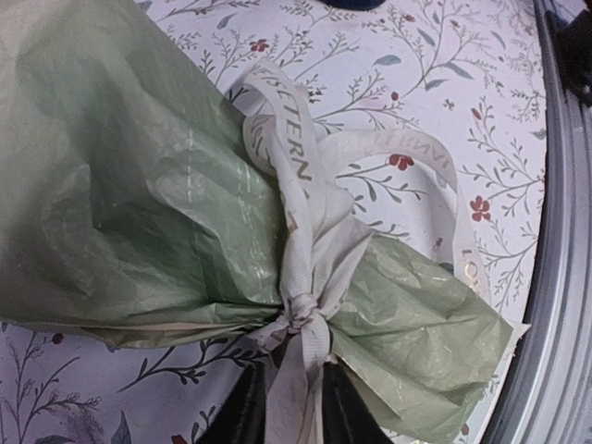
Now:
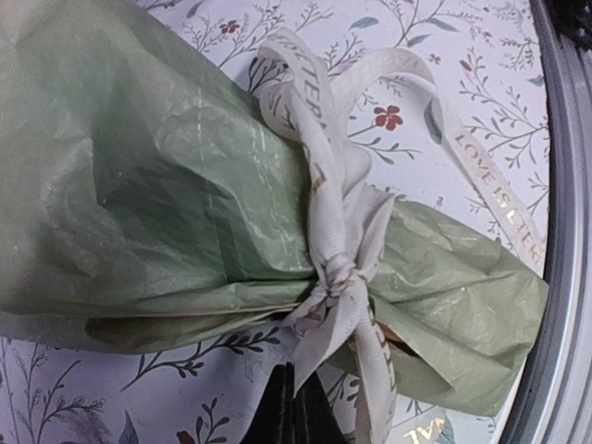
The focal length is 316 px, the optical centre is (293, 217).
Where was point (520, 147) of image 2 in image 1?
[516, 197]
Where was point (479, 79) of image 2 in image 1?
[487, 128]
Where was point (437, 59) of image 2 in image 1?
[451, 105]
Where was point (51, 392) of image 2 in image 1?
[44, 385]
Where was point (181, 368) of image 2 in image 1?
[183, 375]
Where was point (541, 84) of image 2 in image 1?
[543, 138]
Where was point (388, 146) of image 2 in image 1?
[397, 185]
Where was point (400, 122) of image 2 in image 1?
[412, 163]
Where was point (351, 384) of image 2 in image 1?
hidden
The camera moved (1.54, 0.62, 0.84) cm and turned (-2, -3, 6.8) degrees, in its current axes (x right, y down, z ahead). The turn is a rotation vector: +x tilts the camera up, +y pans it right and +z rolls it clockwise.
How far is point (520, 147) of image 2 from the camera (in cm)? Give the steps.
Match in image 1: (516, 197)
Lens distortion: too large to triangulate
Depth by eye ≈ 16.7 cm
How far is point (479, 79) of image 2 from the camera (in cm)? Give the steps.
Match in image 1: (487, 128)
Lens distortion: too large to triangulate
Depth by eye ≈ 18.1 cm
